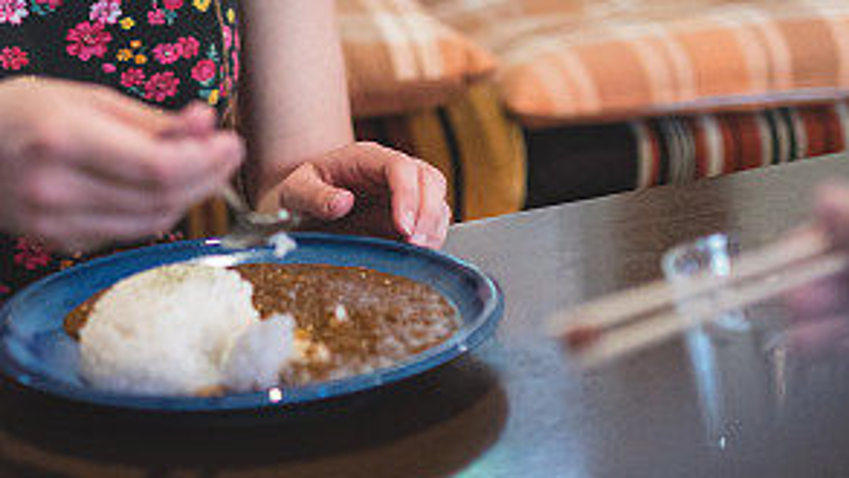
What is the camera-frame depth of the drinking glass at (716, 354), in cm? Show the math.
Edges: (698, 237), (752, 432)
Physical size across the line of sight ≈ 7.0 cm
Size in pixels = √((752 − 698)² + (432 − 237)²) = 202 px
Focal length ≈ 1940 px
Distance = focal length × physical size / size in pixels = 1940 × 7.0 / 202 = 67.2 cm
